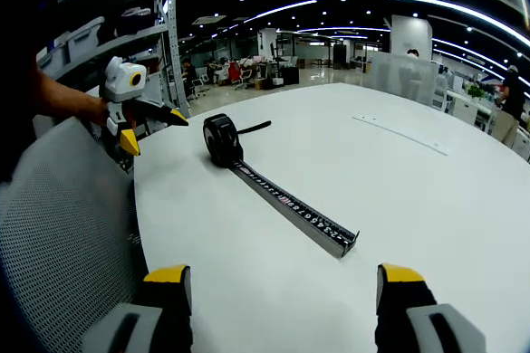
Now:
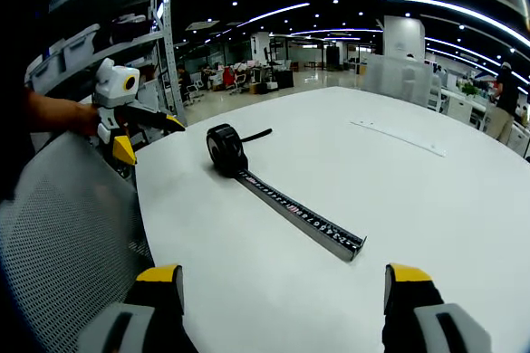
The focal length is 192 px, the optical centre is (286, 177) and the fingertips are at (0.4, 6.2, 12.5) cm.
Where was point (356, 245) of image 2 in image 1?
[348, 240]
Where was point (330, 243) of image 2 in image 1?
[321, 237]
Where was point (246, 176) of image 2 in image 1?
[241, 166]
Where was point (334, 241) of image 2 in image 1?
[325, 235]
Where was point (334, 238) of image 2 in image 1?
[325, 232]
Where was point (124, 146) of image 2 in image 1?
[129, 139]
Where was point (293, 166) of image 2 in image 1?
[289, 159]
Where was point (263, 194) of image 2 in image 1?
[256, 184]
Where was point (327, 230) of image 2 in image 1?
[318, 223]
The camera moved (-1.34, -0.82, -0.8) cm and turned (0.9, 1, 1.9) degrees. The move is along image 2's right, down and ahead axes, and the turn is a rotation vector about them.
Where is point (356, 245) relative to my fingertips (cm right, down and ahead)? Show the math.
Match in image 1: (348, 240)
Lens distortion: small
Corrected for the turn = (348, 240) rotated by (-0.9, -1, -1.9) degrees = (347, 241)
Shift in x = 347 - 356 = -9 px, too small to triangulate
Depth by eye ≈ 19.4 cm
Right of the camera ≈ 7.9 cm
Down from the camera ≈ 7.5 cm
Offset = (right, down, depth) - fingertips = (7.9, 7.5, 19.4) - (0.4, 6.2, 12.5) = (7.5, 1.3, 6.9) cm
If I closed now, would that point be between the fingertips? no
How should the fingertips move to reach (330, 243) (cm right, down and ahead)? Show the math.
Match in image 1: (321, 237)
Lens distortion: too large to triangulate
Depth by eye ≈ 20.7 cm
Right of the camera ≈ 5.1 cm
Down from the camera ≈ 7.5 cm
Offset = (right, down, depth) - fingertips = (5.1, 7.5, 20.7) - (0.4, 6.2, 12.5) = (4.7, 1.3, 8.2) cm
If I closed now, would that point be between the fingertips? no
